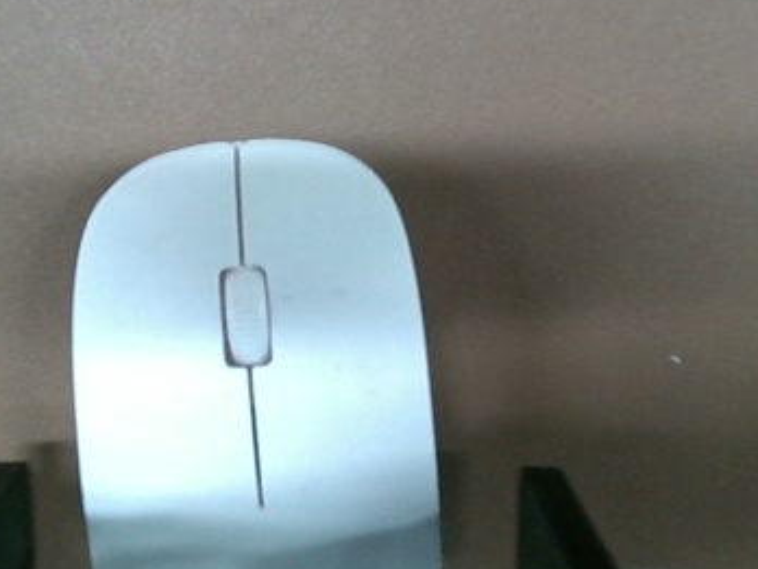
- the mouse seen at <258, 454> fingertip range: 1.2in
